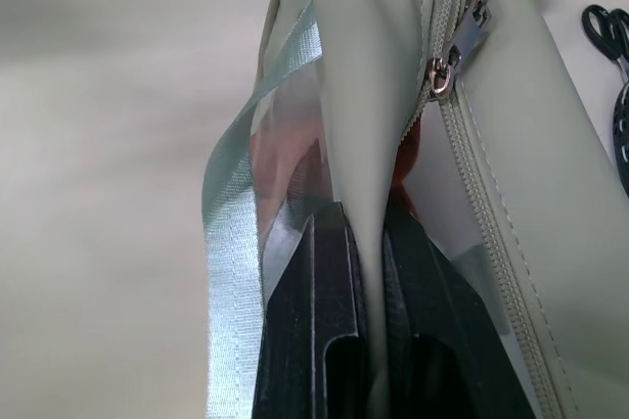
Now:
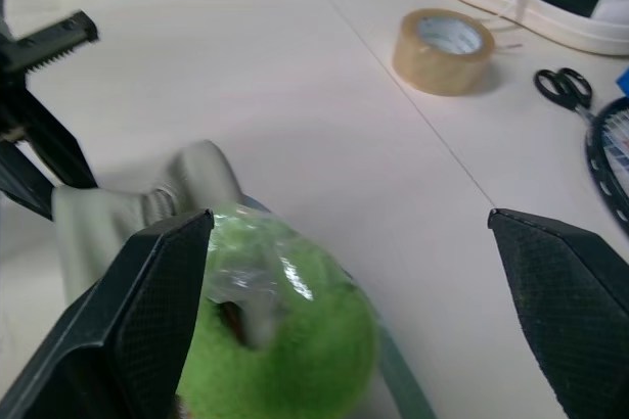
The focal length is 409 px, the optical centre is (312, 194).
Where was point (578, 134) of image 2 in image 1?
[612, 90]
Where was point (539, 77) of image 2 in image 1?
[589, 13]
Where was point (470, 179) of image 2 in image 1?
hidden
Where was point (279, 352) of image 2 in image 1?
moved
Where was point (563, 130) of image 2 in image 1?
[597, 80]
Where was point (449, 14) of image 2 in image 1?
out of view
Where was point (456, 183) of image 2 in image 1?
hidden
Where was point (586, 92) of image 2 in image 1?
out of view
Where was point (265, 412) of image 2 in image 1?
moved
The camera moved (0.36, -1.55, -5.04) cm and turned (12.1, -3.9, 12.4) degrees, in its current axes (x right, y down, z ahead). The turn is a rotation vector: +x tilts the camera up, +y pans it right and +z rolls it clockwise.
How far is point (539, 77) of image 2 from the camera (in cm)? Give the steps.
Same point in image 1: (589, 13)
Lens distortion: small
Corrected for the turn = (589, 13) rotated by (-12.1, 3.9, -12.4) degrees = (571, 48)
Disparity in x = 571 − 539 = 32 px
Pixels from centre = 571 − 312 = 259 px
Depth = (focal length × move right − pixels from centre × move ahead) / disparity = (409 × 0.36 − 259 × (-5.04)) / 32 = (147.24 − (-1305.36)) / 32 = 1452.6 / 32 = 45.4 cm
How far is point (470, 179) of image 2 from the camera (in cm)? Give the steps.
Same point in image 1: hidden, so can't triangulate
Estimated depth ≈ 36.6 cm
